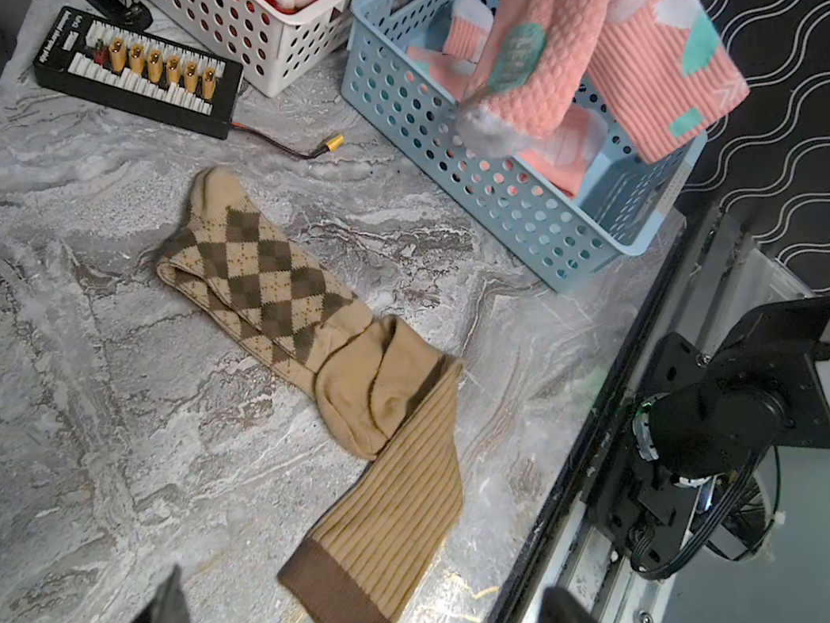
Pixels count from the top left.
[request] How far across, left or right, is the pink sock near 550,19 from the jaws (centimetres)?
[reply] Right: 12.0 cm
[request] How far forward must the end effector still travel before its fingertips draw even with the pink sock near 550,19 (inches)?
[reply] 13.0 in
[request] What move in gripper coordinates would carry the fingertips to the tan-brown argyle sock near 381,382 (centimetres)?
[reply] Right: 1.0 cm / down: 11.6 cm / forward: 25.1 cm
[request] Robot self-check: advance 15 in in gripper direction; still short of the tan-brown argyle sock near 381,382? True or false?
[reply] False
